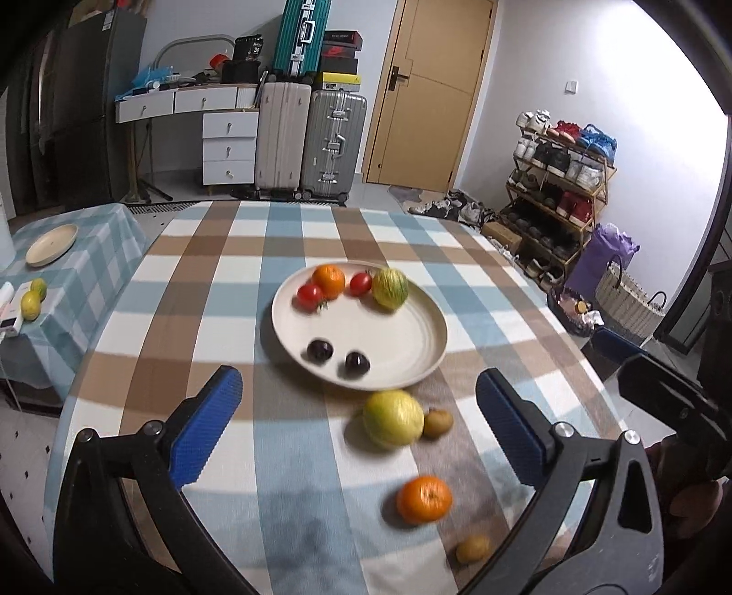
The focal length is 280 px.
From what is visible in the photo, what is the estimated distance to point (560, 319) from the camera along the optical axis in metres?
0.785

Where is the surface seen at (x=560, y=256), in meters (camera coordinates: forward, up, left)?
(1.353, 0.177, -1.203)

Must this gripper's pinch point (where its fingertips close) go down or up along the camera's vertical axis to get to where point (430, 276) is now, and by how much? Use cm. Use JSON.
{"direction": "up", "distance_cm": 5.1}

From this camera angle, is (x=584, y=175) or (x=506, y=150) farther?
(x=506, y=150)

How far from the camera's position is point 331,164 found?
171.7 centimetres

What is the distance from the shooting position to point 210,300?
31.6 cm

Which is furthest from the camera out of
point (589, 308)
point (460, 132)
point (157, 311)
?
point (460, 132)

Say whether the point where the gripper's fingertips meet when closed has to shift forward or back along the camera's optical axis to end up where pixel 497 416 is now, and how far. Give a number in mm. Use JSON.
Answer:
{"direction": "back", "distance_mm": 41}

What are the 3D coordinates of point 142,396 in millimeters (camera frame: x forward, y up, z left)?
(194, -105, 206)

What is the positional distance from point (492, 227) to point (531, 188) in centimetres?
40.4

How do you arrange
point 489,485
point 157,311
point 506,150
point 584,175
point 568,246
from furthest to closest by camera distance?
point 506,150, point 568,246, point 584,175, point 157,311, point 489,485

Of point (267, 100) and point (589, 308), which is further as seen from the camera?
point (267, 100)

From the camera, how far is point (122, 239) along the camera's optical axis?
665mm

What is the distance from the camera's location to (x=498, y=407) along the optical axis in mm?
89

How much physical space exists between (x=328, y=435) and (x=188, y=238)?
0.393 meters

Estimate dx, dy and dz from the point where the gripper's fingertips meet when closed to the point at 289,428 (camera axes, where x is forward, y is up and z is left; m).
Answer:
(0.085, -0.087, 0.059)

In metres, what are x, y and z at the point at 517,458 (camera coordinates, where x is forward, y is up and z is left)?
(0.070, -0.057, -0.053)

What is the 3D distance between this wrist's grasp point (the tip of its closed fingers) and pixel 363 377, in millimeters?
151

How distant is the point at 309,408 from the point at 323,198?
1788 millimetres

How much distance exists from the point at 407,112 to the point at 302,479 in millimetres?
2584

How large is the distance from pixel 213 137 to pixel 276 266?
1.549 meters

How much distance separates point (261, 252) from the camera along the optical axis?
420 mm

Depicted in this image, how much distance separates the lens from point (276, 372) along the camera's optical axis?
26.0 centimetres

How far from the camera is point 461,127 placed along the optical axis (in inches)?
90.21

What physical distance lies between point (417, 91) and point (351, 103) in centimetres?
92.7

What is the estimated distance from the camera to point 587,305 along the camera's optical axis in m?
0.840

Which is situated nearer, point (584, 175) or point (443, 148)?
point (584, 175)
